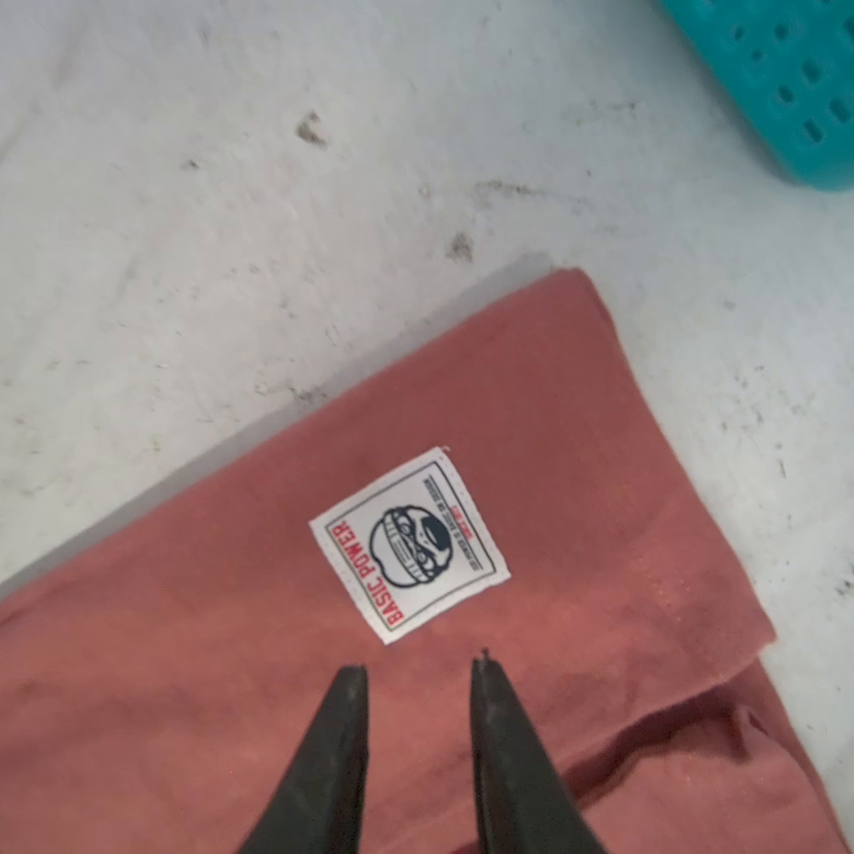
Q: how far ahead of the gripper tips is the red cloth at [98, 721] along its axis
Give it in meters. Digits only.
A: 0.024
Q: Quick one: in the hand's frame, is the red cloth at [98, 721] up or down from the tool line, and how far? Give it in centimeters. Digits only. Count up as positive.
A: -4.6
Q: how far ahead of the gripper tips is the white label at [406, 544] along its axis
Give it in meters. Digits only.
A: 0.048
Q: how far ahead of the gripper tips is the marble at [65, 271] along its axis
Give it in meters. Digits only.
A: 0.084
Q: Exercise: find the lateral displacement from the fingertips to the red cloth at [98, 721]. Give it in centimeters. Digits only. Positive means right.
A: -9.2
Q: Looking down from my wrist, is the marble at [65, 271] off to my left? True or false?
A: true
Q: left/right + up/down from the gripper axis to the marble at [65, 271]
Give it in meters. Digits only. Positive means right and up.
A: (-0.107, 0.061)
